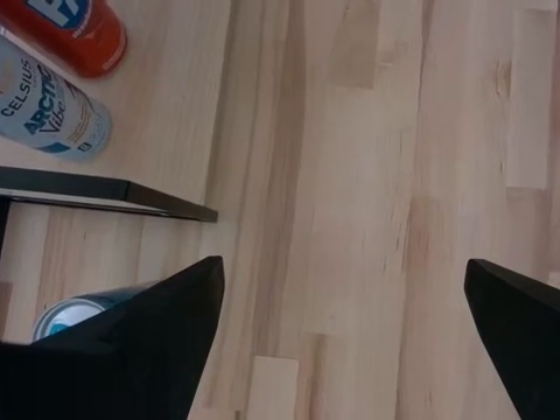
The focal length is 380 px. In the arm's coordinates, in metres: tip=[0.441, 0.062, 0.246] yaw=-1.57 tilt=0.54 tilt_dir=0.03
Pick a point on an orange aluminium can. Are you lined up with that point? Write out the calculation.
Orange aluminium can: at (74, 28)
Spot straight below the gripper: (337, 283)
Offset right in the image ≈ -0.191 m
Offset up in the image ≈ 0.179 m
Image right, in the arm's axes = (cos(yaw), sin(yaw)) = (cos(-1.57), sin(-1.57)) = (0.001, -1.000)
Image up, in the arm's axes = (-sin(yaw), cos(yaw)) = (1.000, 0.001)
Move = offset right * image right + offset up * image up = -0.191 * (0.001, -1.000) + 0.179 * (1.000, 0.001) = (0.179, 0.191) m
Target = tip + move = (0.441, 0.062) + (0.179, 0.191) = (0.620, 0.253) m
Distance to move = sqrt(0.179^2 + 0.191^2) = 0.262 m
Lined up (within 0.02 m)? 0.262 >= 0.02, so no
